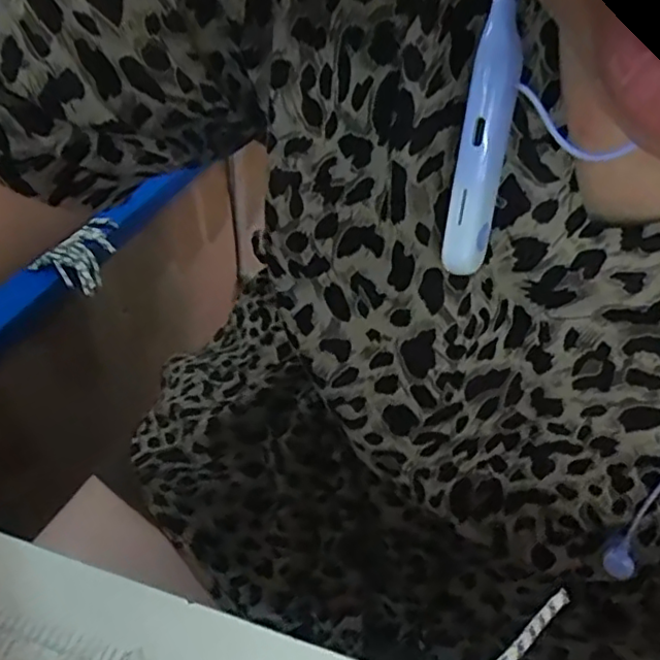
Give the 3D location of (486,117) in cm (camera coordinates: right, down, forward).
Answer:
(5.0, -6.8, 20.9)

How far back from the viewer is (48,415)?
24.37 inches

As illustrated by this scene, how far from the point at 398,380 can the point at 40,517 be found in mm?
522

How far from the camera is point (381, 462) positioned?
1.028ft

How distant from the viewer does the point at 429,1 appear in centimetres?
20.6

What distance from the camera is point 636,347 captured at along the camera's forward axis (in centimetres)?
24.8

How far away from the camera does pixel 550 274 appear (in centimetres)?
25.5

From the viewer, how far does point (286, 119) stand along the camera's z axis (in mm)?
229

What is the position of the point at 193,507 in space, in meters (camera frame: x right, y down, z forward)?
(-0.088, 0.115, 0.415)

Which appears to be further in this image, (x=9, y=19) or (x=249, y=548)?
(x=249, y=548)

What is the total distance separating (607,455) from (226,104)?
215mm

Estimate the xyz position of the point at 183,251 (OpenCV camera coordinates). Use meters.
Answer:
(-0.170, -0.091, 0.744)

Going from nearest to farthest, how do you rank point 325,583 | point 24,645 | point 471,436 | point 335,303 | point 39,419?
point 24,645 < point 335,303 < point 471,436 < point 325,583 < point 39,419

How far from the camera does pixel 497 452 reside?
1.021 ft

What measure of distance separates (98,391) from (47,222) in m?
0.431

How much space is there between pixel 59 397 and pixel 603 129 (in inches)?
21.60

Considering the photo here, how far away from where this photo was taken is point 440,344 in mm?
263

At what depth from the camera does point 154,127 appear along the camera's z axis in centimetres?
25.3

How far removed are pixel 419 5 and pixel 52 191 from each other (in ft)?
0.504

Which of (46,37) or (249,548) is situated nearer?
(46,37)

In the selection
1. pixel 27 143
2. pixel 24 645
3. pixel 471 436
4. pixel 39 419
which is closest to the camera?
pixel 24 645

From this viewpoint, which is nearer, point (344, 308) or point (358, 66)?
point (358, 66)

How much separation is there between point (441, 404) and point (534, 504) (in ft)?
0.264
